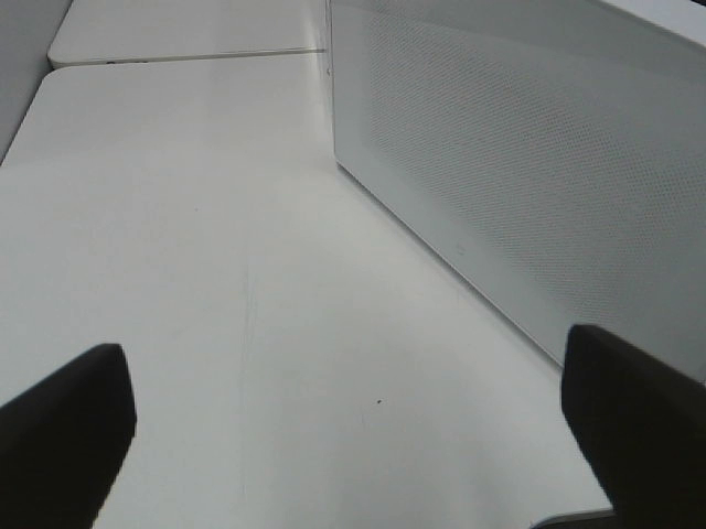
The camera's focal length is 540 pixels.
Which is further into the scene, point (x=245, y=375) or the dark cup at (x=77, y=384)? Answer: Not in the image.
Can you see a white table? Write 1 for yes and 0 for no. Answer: 1
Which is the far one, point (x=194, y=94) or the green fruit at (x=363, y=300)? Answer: Green fruit not visible.
